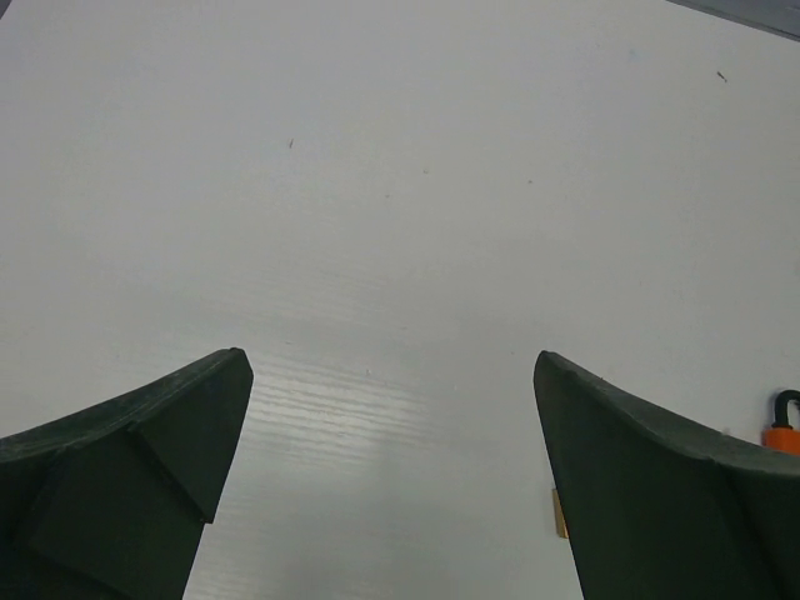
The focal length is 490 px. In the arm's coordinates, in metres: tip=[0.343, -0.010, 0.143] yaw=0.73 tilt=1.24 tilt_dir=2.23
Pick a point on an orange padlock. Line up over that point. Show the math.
Orange padlock: pixel (781, 438)
Spot straight below the gripper: (353, 412)
Error right in the image ~ 0.268 m
Error up in the image ~ -0.011 m
Image right, in the arm's axes = (cos(yaw), sin(yaw)) = (cos(0.73), sin(0.73)) = (0.745, 0.667)
Image up, in the arm's axes = (-sin(yaw), cos(yaw)) = (-0.667, 0.745)
Move = error right * image right + error up * image up = 0.268 * (0.745, 0.667) + (-0.011) * (-0.667, 0.745) = (0.207, 0.171) m
Goal = tip + move = (0.343, -0.010) + (0.207, 0.171) = (0.550, 0.161) m
Length of the move = sqrt(0.207**2 + 0.171**2) = 0.268 m
Lined up to begin with (within 0.02 m)? 0.268 >= 0.02, so no
